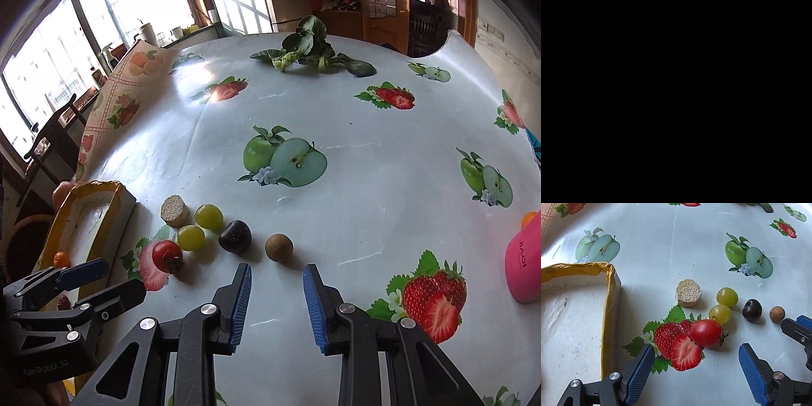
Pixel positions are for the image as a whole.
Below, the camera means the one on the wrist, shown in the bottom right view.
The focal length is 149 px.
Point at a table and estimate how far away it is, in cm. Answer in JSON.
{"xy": [679, 227], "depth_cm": 21.5}
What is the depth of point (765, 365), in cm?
8.3
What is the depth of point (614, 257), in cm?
18.7
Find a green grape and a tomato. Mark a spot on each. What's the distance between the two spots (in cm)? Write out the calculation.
Green grape: pixel (719, 313), depth ≈ 16.0 cm
Tomato: pixel (706, 333), depth ≈ 14.3 cm
Offset across the image ≈ 2.4 cm
Depth offset = 16.0 − 14.3 = 1.7 cm
Total distance = √(offset across the image² + depth offset²) = √(2.4² + 1.7²) = 2.9 cm
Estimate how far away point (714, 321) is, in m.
0.149
